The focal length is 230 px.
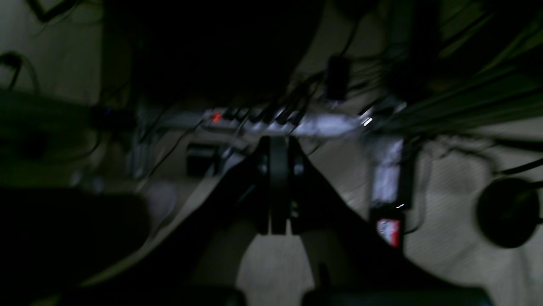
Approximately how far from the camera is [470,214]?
32.8 centimetres

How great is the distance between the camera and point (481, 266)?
1.067 feet

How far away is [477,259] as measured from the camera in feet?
1.070

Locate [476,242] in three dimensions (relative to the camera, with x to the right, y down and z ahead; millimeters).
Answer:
(288, 124, 327)

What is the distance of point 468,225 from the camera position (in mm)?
328

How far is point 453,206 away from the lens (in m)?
0.328

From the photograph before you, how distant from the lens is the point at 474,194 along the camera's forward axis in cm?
32.7

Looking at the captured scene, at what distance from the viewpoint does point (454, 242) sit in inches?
12.91

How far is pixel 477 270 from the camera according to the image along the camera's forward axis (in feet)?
1.068

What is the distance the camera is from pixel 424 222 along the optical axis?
32.8cm
